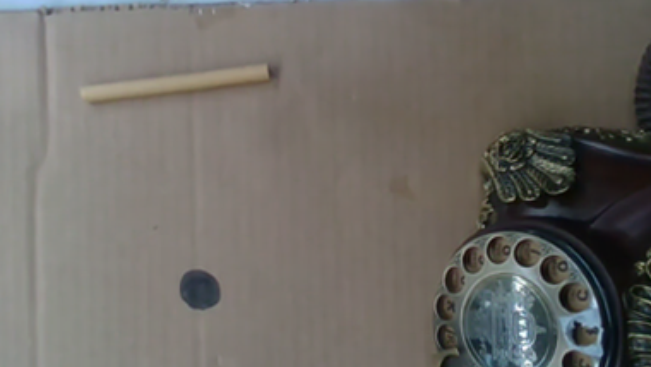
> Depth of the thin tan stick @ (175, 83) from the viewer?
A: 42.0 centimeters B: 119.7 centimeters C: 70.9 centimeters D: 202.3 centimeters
A
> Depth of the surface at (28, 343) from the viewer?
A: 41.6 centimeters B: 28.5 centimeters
A
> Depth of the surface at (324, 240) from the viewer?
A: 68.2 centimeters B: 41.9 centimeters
B
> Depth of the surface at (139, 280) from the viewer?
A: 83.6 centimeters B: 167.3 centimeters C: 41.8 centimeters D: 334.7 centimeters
C
